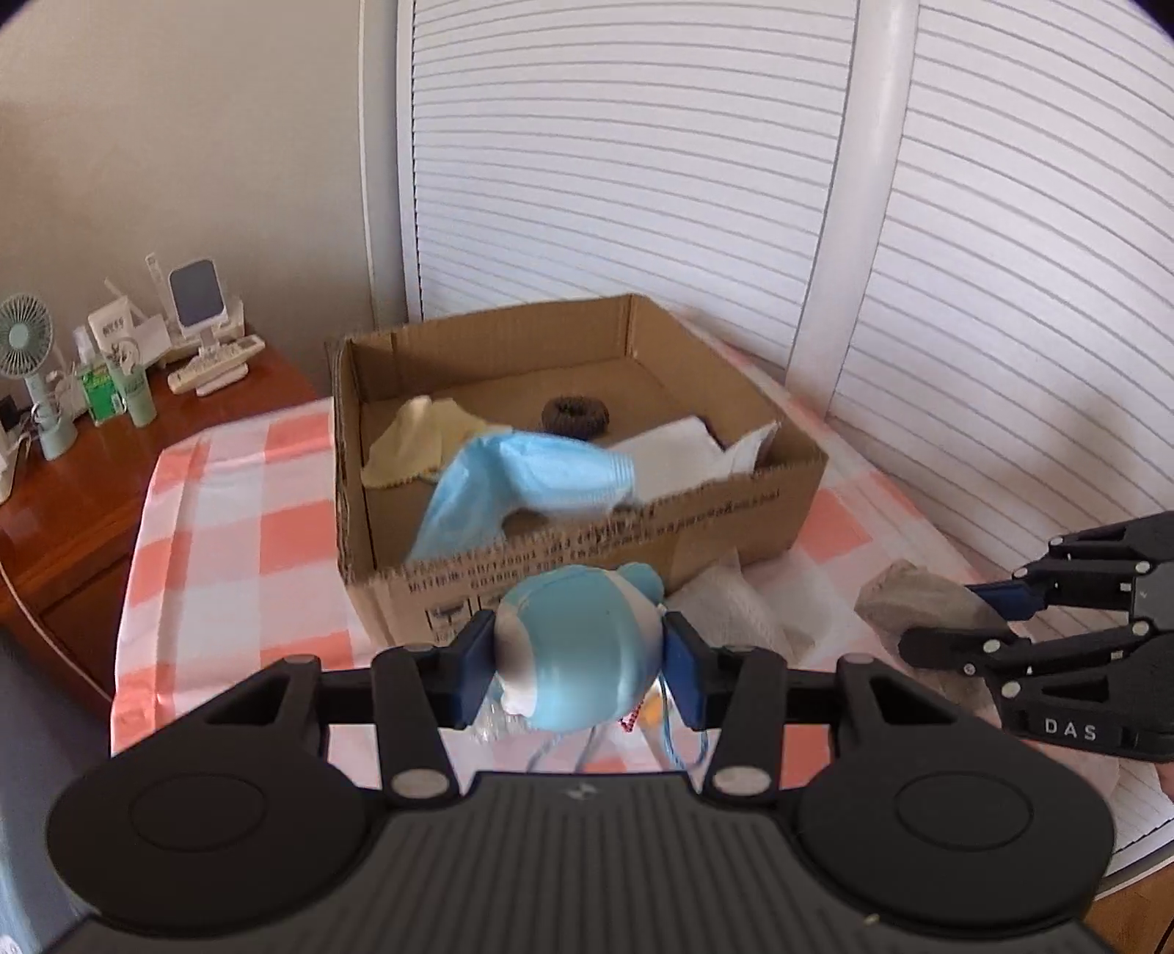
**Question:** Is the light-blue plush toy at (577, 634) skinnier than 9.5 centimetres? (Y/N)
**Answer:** Y

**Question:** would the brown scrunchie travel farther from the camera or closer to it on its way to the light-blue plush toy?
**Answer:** closer

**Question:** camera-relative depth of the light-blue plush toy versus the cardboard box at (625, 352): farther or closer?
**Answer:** closer

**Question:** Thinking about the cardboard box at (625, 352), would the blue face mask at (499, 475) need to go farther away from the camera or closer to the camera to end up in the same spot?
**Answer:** farther

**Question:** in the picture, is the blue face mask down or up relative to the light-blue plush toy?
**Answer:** up

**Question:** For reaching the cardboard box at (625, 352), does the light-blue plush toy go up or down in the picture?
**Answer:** up

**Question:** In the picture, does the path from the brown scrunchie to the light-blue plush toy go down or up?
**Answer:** down

